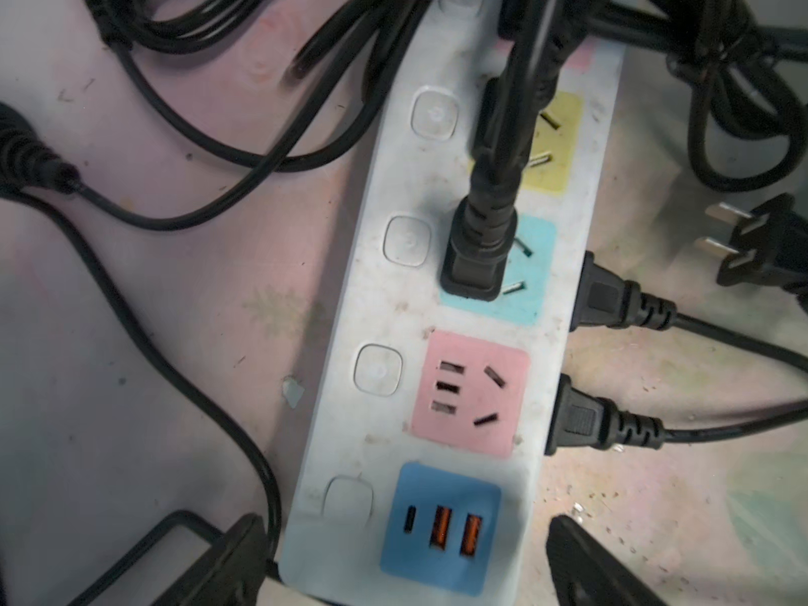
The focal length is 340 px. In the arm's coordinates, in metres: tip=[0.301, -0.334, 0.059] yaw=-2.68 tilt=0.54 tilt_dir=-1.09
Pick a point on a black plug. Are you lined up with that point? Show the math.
Black plug: pixel (475, 256)
Spot straight below the gripper: (408, 499)
Error right in the image ≈ 0.019 m
Error up in the image ≈ 0.068 m
Image right, in the arm's axes = (cos(yaw), sin(yaw)) = (cos(-2.68), sin(-2.68)) = (-0.895, -0.445)
Image up, in the arm's axes = (-sin(yaw), cos(yaw)) = (0.445, -0.895)
Move = error right × image right + error up × image up = 0.019 × (-0.895, -0.445) + 0.068 × (0.445, -0.895) = (0.013, -0.069) m
Target = tip + move = (0.301, -0.334) + (0.013, -0.069) = (0.314, -0.403) m
Length of the move = √(0.013² + (-0.069)²) = 0.070 m
Lined up (within 0.02 m)? 0.070 ≥ 0.02, so no
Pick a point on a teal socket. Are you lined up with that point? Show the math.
Teal socket: pixel (533, 293)
Spot straight below the gripper: (408, 499)
Error right in the image ≈ 0.041 m
Error up in the image ≈ 0.060 m
Image right, in the arm's axes = (cos(yaw), sin(yaw)) = (cos(-2.68), sin(-2.68)) = (-0.895, -0.445)
Image up, in the arm's axes = (-sin(yaw), cos(yaw)) = (0.445, -0.895)
Move = error right × image right + error up × image up = 0.041 × (-0.895, -0.445) + 0.060 × (0.445, -0.895) = (-0.010, -0.072) m
Target = tip + move = (0.301, -0.334) + (-0.010, -0.072) = (0.291, -0.406) m
Length of the move = √((-0.010)² + (-0.072)²) = 0.073 m
Lined up (within 0.02 m)? 0.073 ≥ 0.02, so no
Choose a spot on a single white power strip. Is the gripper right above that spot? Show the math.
Single white power strip: pixel (344, 435)
Spot straight below the gripper: (408, 499)
Error right in the image ≈ -0.020 m
Error up in the image ≈ 0.019 m
Image right, in the arm's axes = (cos(yaw), sin(yaw)) = (cos(-2.68), sin(-2.68)) = (-0.895, -0.445)
Image up, in the arm's axes = (-sin(yaw), cos(yaw)) = (0.445, -0.895)
Move = error right × image right + error up × image up = -0.020 × (-0.895, -0.445) + 0.019 × (0.445, -0.895) = (0.026, -0.008) m
Target = tip + move = (0.301, -0.334) + (0.026, -0.008) = (0.327, -0.342) m
Length of the move = √(0.026² + (-0.008)²) = 0.027 m
Lined up (within 0.02 m)? 0.027 ≥ 0.02, so no
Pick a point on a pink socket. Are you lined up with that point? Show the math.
Pink socket: pixel (470, 393)
Spot straight below the gripper: (408, 499)
Error right in the image ≈ 0.020 m
Error up in the image ≈ 0.030 m
Image right, in the arm's axes = (cos(yaw), sin(yaw)) = (cos(-2.68), sin(-2.68)) = (-0.895, -0.445)
Image up, in the arm's axes = (-sin(yaw), cos(yaw)) = (0.445, -0.895)
Move = error right × image right + error up × image up = 0.020 × (-0.895, -0.445) + 0.030 × (0.445, -0.895) = (-0.005, -0.036) m
Target = tip + move = (0.301, -0.334) + (-0.005, -0.036) = (0.296, -0.370) m
Length of the move = √((-0.005)² + (-0.036)²) = 0.036 m
Lined up (within 0.02 m)? 0.036 ≥ 0.02, so no
